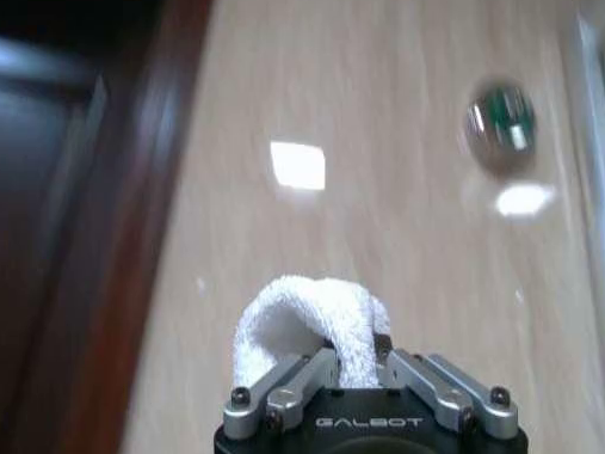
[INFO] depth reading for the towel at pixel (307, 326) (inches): 7
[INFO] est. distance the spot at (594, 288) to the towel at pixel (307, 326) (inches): 16
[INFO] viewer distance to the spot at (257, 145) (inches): 19
